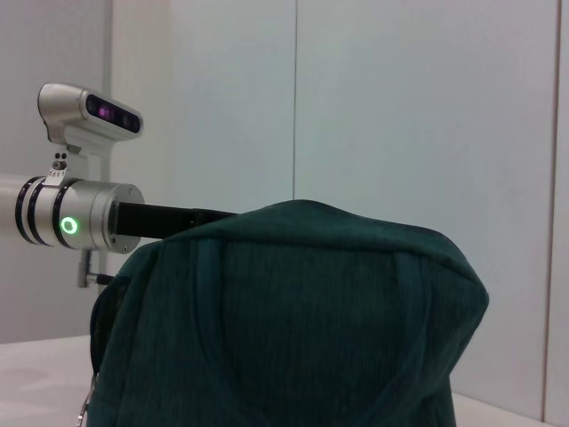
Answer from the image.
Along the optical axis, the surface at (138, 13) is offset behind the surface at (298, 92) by 14.6 inches.
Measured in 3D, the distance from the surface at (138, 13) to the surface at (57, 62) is 8.9 inches.
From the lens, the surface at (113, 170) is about 49.2 inches away.
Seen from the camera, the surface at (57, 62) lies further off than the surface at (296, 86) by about 17.3 inches.
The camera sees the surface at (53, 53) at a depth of 46.8 inches.
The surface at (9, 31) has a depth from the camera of 44.7 inches.
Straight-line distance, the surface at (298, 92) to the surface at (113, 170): 25.8 inches.
